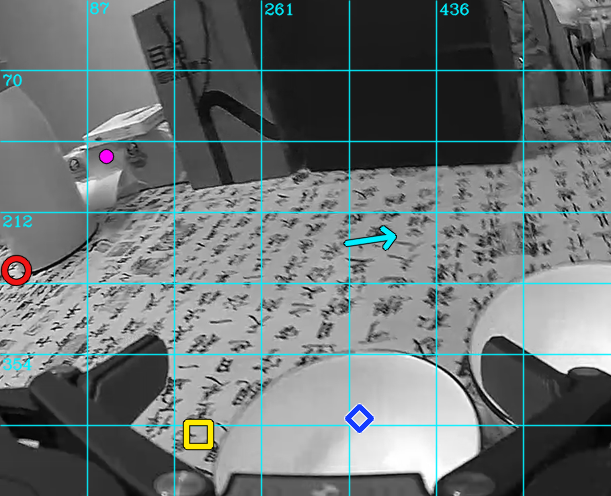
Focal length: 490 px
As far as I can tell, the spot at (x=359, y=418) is 9 in from the camera.
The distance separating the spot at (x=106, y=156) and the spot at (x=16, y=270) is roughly 10 in.
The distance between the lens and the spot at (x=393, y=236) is 18 in.
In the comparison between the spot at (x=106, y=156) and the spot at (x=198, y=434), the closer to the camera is the spot at (x=198, y=434).
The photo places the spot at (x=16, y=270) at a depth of 28 in.
